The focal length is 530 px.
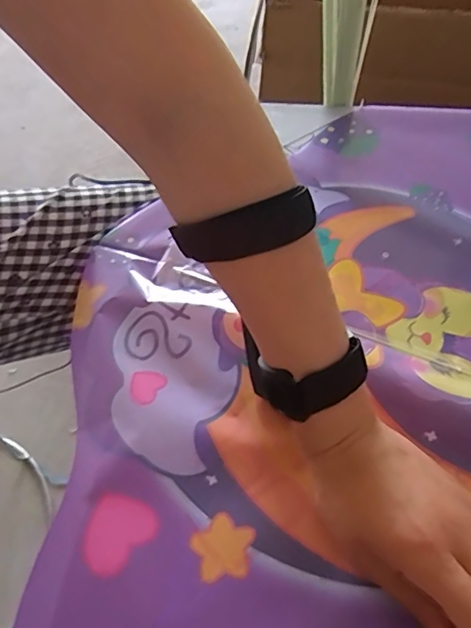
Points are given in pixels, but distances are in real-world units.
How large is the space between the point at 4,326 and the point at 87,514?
0.210 meters

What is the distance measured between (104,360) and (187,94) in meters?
0.237

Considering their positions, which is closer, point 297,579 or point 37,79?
point 297,579

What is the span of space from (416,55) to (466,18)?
0.087 meters

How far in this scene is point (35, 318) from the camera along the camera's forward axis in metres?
0.480

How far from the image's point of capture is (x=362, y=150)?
21.84 inches

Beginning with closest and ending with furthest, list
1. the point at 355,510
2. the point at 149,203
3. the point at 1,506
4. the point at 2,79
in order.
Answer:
1. the point at 355,510
2. the point at 149,203
3. the point at 1,506
4. the point at 2,79

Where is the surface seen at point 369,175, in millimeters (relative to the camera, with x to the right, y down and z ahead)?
(133, -140, 530)

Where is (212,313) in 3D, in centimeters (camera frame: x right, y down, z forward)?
(-1.9, -0.1, 42.2)

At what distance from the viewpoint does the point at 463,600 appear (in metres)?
0.264

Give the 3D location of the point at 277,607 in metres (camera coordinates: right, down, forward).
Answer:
(0.023, 0.162, 0.305)

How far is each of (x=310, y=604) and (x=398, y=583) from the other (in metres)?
0.049

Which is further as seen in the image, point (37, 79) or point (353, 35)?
point (37, 79)

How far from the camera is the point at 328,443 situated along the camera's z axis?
31.7cm

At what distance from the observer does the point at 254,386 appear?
37.4 centimetres

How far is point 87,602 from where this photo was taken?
0.999 ft

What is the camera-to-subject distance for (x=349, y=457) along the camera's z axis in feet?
1.014

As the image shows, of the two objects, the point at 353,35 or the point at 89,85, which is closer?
the point at 89,85

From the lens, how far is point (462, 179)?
0.517 m

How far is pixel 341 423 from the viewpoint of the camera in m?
0.321

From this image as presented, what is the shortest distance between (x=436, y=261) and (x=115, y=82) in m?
0.334

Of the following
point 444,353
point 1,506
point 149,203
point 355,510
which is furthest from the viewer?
point 1,506

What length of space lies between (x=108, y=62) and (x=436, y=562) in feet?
0.910
